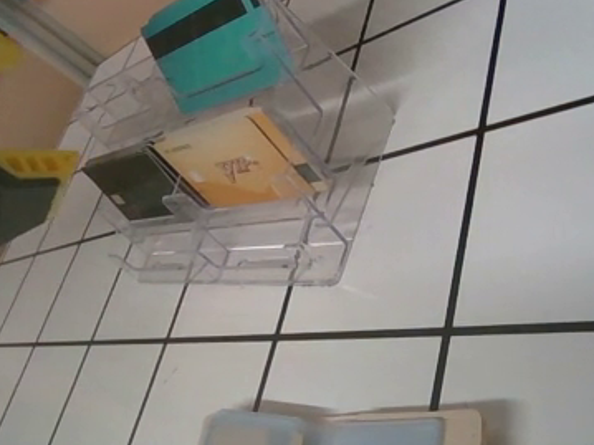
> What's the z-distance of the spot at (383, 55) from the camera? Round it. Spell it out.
forty centimetres
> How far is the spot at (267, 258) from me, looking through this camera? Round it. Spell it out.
thirty-seven centimetres
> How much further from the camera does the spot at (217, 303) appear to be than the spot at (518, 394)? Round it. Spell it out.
fifteen centimetres
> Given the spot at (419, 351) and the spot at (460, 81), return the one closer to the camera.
the spot at (419, 351)
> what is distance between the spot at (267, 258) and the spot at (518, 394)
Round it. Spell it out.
seventeen centimetres
